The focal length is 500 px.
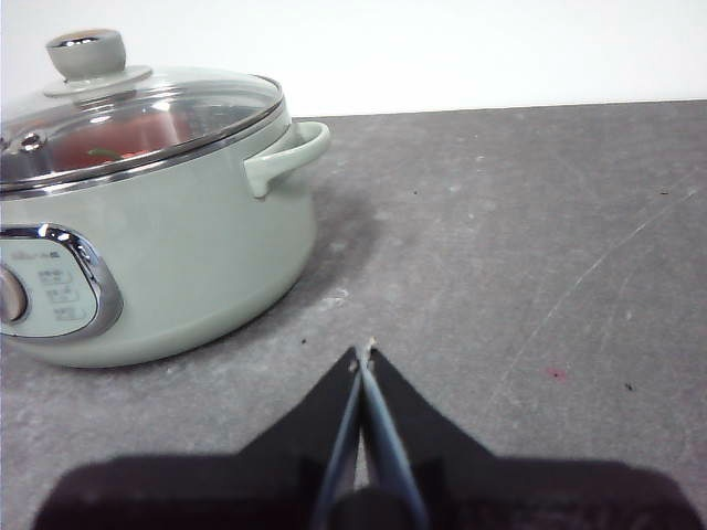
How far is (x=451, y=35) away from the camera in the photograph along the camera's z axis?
0.695 meters

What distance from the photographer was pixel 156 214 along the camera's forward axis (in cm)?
27.1

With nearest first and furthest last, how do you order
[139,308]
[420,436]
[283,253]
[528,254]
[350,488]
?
[420,436] < [350,488] < [139,308] < [283,253] < [528,254]

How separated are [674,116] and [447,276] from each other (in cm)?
43.0

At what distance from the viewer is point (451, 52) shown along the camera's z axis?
707 mm

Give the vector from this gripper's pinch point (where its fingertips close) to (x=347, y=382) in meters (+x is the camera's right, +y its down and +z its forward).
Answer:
(-0.003, -0.001, -0.028)

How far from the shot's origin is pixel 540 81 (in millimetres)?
697

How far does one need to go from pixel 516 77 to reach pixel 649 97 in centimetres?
17.4

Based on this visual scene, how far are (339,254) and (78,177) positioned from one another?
0.713ft

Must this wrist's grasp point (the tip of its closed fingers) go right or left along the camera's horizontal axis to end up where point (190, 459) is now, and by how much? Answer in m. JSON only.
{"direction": "left", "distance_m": 0.019}

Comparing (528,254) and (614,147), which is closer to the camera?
(528,254)

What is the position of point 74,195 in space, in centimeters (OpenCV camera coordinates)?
(-14.5, -3.4, 25.3)

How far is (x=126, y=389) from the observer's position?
31.5 cm

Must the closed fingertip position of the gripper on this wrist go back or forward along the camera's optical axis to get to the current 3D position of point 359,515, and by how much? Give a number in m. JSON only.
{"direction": "back", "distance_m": 0.047}

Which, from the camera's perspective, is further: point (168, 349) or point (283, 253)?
point (283, 253)

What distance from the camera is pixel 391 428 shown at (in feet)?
0.286

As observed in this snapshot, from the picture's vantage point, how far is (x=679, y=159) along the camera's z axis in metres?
0.504

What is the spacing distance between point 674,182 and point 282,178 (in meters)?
0.370

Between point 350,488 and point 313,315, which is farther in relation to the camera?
point 313,315

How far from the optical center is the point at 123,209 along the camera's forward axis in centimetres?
26.2

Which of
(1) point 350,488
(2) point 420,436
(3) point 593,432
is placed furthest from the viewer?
(3) point 593,432

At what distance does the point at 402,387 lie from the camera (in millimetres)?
105

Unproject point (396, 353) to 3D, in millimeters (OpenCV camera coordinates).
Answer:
(21, 57, 315)

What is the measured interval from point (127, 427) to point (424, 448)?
0.261m

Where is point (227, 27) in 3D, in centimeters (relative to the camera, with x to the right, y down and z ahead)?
(-20.6, -36.1, 76.3)

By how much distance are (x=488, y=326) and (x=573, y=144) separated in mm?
344

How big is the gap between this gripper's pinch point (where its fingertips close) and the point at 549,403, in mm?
176
